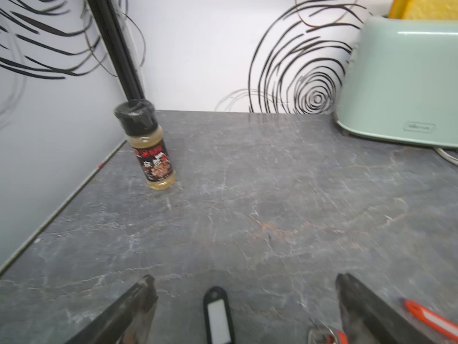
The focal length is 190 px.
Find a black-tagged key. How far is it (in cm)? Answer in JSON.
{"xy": [218, 315], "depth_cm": 16.4}
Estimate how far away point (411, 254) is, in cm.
20.0
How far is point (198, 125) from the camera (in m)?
0.40
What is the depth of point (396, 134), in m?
0.30
